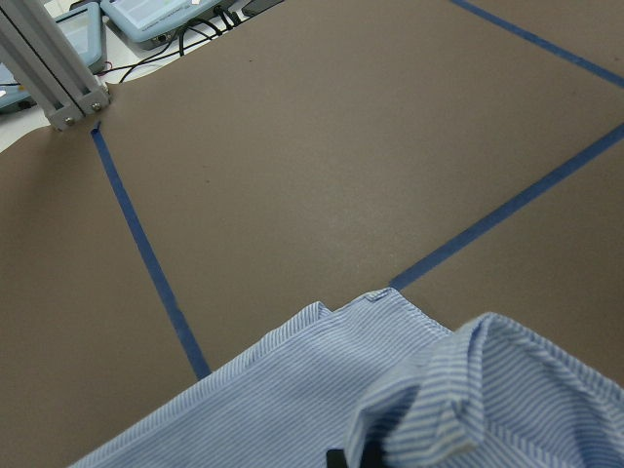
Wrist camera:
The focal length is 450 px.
Operator: Is point <12, 315> nearer the camera than point <508, 33>, or is it the reverse?
Robot: point <12, 315>
